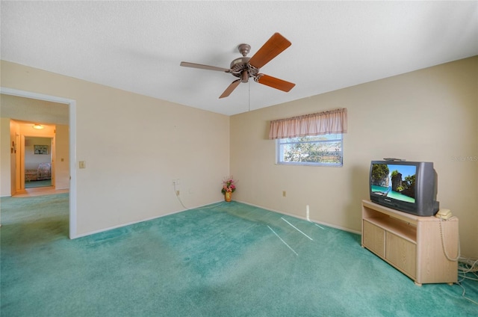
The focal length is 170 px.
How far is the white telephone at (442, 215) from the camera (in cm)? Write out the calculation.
Opposite edges: (435, 216), (452, 216)
Real size parallel to the image plane ≈ 17.2 cm
Size in the image = 452 - 435 = 17 px
Distance from the camera = focal length * real size / size in the image = 170 * 17.2 / 17 = 172.0 cm
